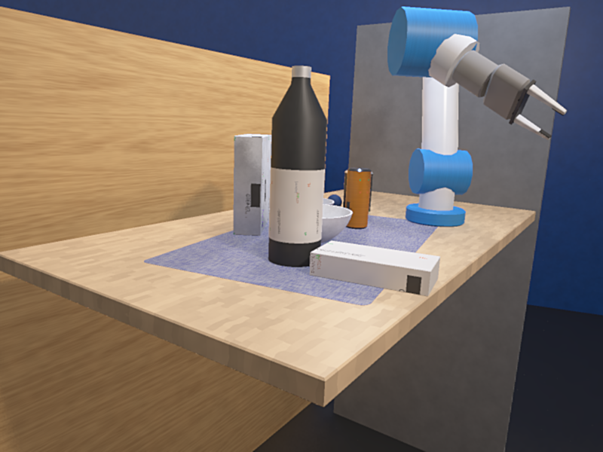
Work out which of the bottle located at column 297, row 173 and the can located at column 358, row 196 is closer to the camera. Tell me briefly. That would be the bottle.
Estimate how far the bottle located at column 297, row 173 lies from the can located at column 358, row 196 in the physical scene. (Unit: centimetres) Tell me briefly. About 33.9 cm apart.
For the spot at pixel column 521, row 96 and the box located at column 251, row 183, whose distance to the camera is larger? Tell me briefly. Looks like the box located at column 251, row 183.
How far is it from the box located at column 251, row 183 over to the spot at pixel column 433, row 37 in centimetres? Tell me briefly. 41.8 cm or so.
